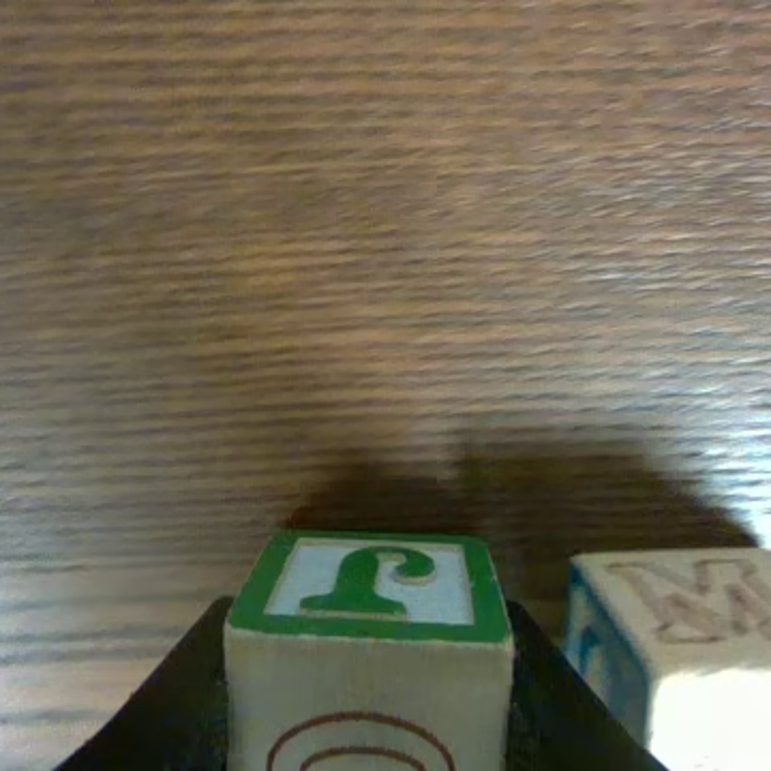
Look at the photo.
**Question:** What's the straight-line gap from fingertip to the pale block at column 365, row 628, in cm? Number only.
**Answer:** 2.0

